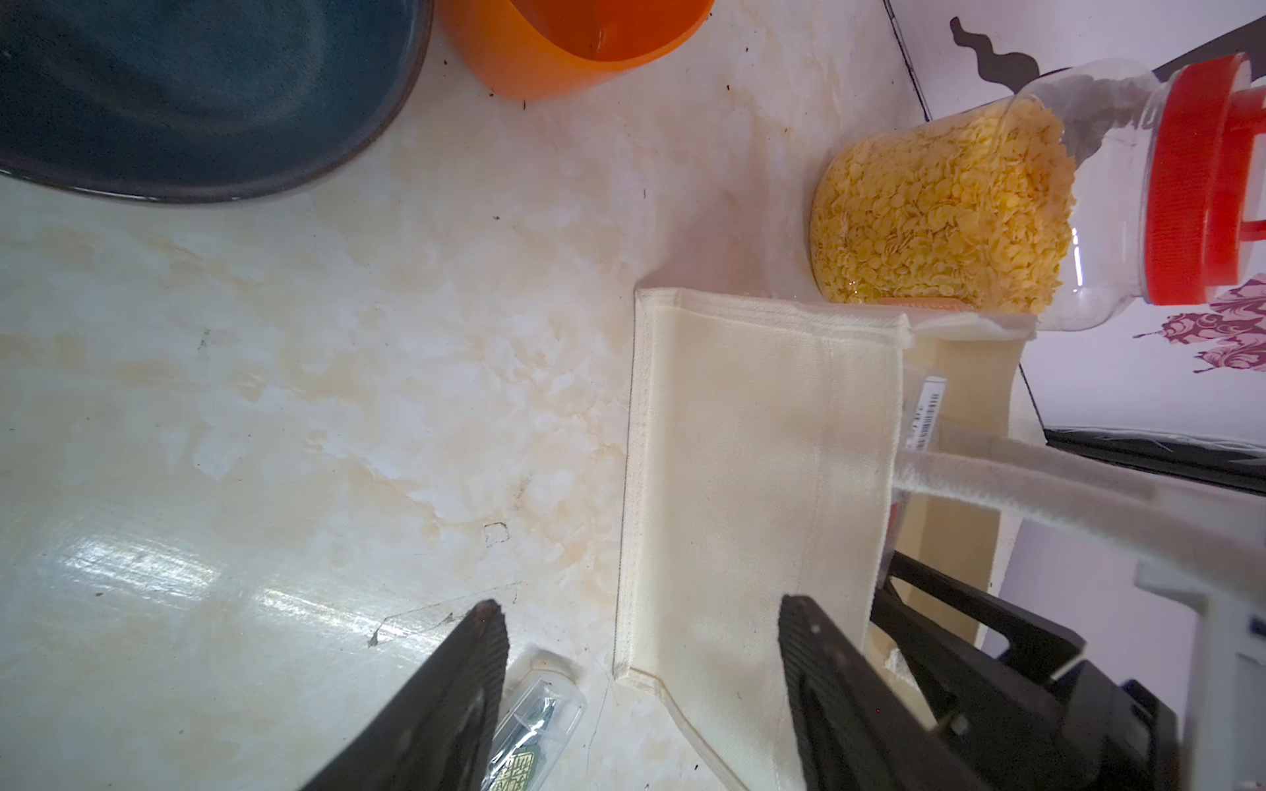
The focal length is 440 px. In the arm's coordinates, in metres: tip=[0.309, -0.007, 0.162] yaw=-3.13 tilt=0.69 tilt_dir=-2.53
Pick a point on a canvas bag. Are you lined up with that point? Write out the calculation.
Canvas bag: at (771, 405)
Going straight down, the gripper lands at: (466, 465)
Gap right in the picture ≈ 0.092 m
Gap up in the picture ≈ 0.033 m
Picture right, in the arm's axes = (cos(yaw), sin(yaw)) = (cos(-3.13), sin(-3.13)) = (-1.000, -0.012)
Picture up, in the arm's axes = (-sin(yaw), cos(yaw)) = (0.012, -1.000)
Move = gap right * picture right + gap up * picture up = 0.092 * (-1.000, -0.012) + 0.033 * (0.012, -1.000) = (-0.092, -0.034) m
Target = tip + move = (0.309, -0.007) + (-0.092, -0.034) = (0.217, -0.041) m
Distance to move = sqrt((-0.092)^2 + (-0.034)^2) = 0.098 m
Lined up (within 0.02 m)? 0.098 >= 0.02, so no
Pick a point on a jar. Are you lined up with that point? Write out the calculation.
Jar: at (1057, 204)
Going straight down, the gripper lands at: (466, 465)
Gap right in the picture ≈ 0.272 m
Gap up in the picture ≈ 0.122 m
Picture right, in the arm's axes = (cos(yaw), sin(yaw)) = (cos(-3.13), sin(-3.13)) = (-1.000, -0.012)
Picture up, in the arm's axes = (-sin(yaw), cos(yaw)) = (0.012, -1.000)
Move = gap right * picture right + gap up * picture up = 0.272 * (-1.000, -0.012) + 0.122 * (0.012, -1.000) = (-0.271, -0.125) m
Target = tip + move = (0.309, -0.007) + (-0.271, -0.125) = (0.038, -0.132) m
Distance to move = sqrt((-0.271)^2 + (-0.125)^2) = 0.298 m
Lined up (within 0.02 m)? 0.298 >= 0.02, so no
